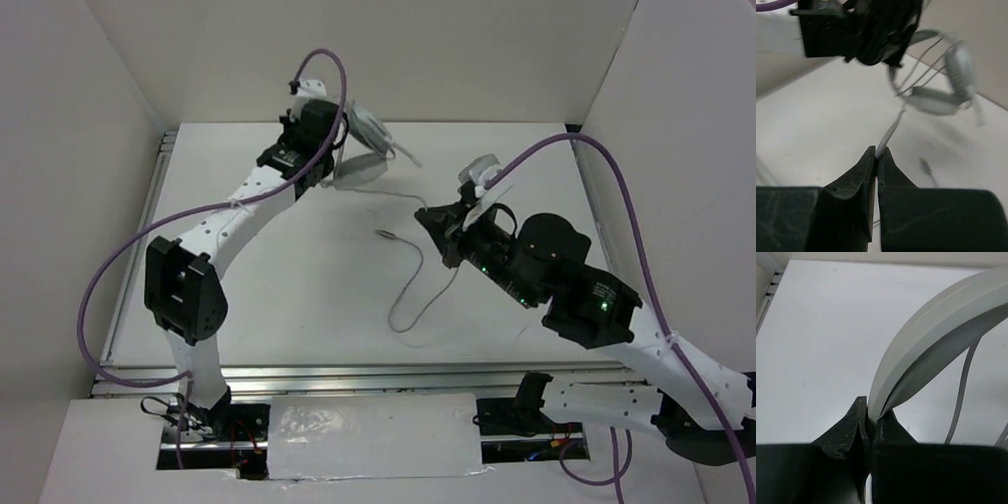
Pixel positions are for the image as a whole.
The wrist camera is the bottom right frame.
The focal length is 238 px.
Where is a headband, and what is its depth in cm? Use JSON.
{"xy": [962, 304], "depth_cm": 9.0}
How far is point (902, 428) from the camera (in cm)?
9.6
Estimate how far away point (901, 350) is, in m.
0.104
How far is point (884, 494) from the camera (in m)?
0.031
